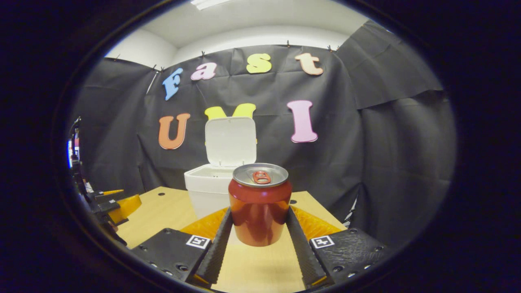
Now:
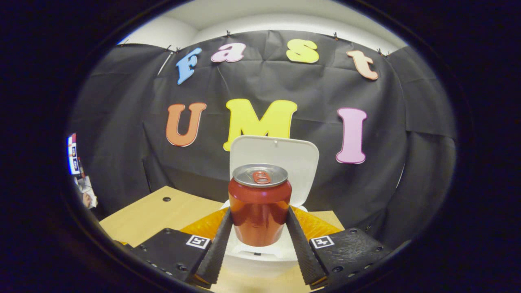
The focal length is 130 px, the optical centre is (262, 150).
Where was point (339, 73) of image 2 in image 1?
[288, 75]
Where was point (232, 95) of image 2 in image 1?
[208, 105]
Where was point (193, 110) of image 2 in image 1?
[180, 119]
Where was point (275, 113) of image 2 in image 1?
[239, 113]
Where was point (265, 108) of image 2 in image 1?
[232, 111]
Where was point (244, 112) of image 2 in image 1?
[218, 116]
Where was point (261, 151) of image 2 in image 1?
[222, 127]
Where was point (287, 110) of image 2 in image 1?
[249, 110]
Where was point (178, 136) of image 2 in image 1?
[169, 141]
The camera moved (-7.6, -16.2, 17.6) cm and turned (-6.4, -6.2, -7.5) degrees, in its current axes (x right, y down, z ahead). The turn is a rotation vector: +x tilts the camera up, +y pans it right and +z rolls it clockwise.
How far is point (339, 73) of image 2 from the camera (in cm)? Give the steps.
Same point in image 1: (288, 75)
Lens distortion: too large to triangulate
Depth by eye: about 48.9 cm
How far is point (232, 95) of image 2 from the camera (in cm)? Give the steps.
Same point in image 1: (208, 105)
Lens distortion: too large to triangulate
Depth by eye: about 61.2 cm
